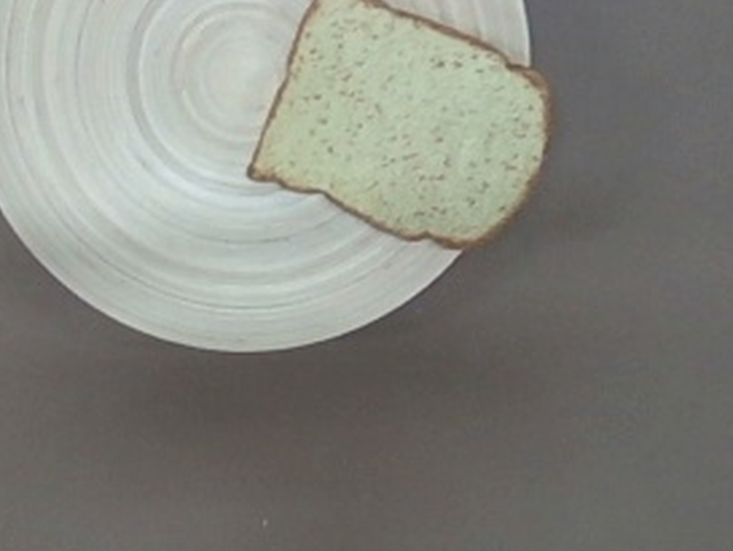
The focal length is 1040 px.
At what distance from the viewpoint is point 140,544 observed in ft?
2.128

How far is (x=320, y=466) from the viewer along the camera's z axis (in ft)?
2.101

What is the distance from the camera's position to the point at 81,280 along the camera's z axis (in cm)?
56.3

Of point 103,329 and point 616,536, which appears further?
point 616,536

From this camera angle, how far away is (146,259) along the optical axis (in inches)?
22.53

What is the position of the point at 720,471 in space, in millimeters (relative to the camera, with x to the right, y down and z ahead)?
(206, 114, 653)

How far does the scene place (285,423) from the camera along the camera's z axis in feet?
2.073

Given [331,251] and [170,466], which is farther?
[170,466]

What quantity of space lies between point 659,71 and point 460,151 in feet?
0.427

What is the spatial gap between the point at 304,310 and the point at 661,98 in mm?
228

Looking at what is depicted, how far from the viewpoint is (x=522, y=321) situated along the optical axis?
2.037 feet

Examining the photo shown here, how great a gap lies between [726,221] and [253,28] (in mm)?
285

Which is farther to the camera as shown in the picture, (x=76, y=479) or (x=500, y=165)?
(x=76, y=479)

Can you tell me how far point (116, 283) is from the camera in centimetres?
56.8

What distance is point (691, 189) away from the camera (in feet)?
1.977

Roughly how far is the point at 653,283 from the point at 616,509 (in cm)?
14.1

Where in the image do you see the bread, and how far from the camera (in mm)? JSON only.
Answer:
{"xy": [406, 114], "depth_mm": 537}

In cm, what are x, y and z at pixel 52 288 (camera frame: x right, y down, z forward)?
(-18.6, 0.8, 60.1)

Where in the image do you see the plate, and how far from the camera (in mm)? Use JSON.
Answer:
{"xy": [149, 73], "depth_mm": 558}
